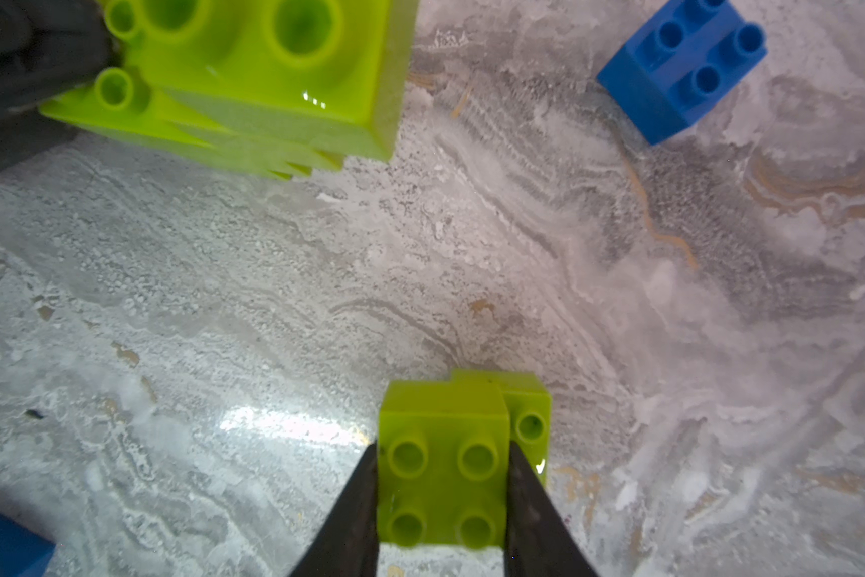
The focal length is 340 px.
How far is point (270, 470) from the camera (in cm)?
12.8
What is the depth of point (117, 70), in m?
0.08
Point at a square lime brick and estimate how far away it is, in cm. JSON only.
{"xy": [445, 423], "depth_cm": 8.2}
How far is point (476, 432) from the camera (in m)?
0.08
